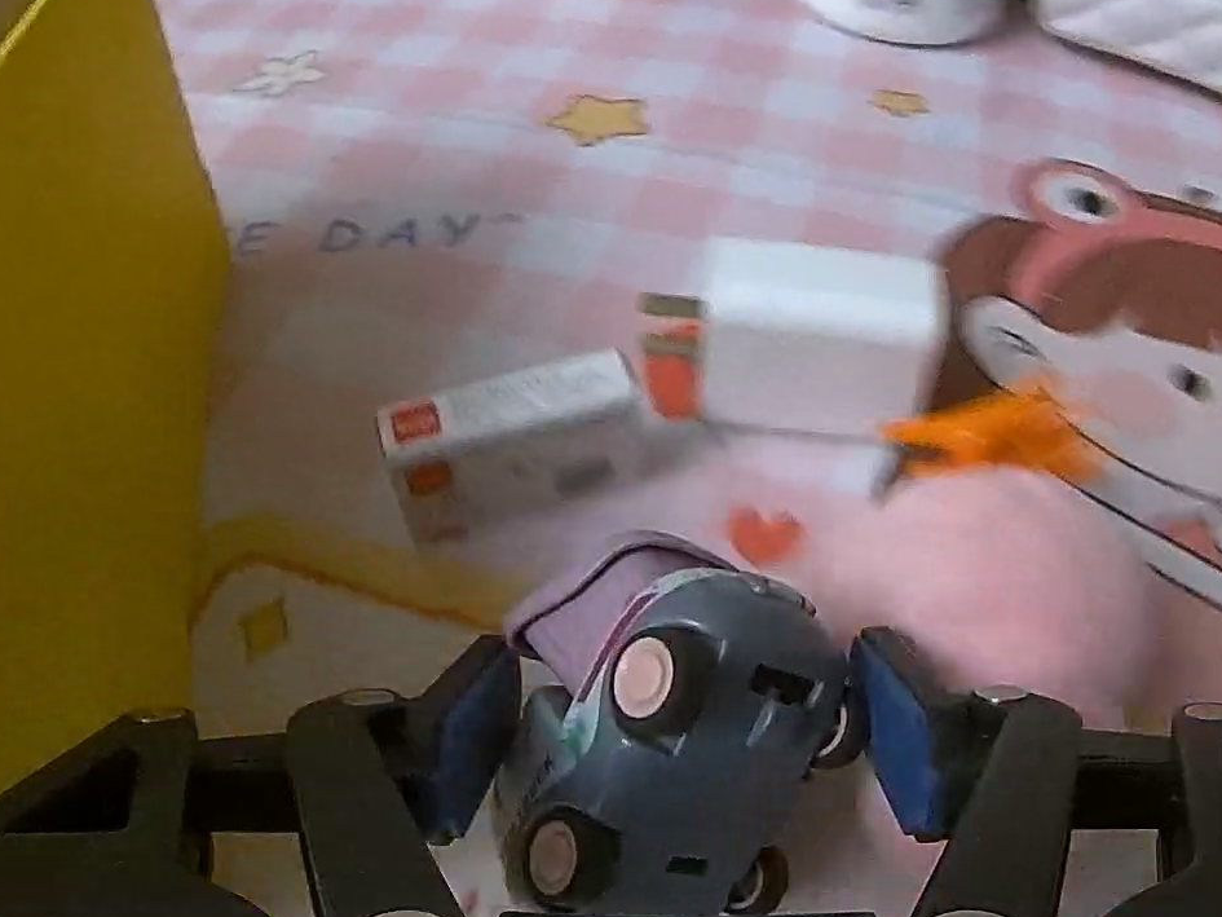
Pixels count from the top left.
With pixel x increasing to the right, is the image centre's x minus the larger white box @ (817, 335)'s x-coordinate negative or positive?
Negative

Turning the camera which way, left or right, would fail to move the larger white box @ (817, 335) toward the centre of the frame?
Left

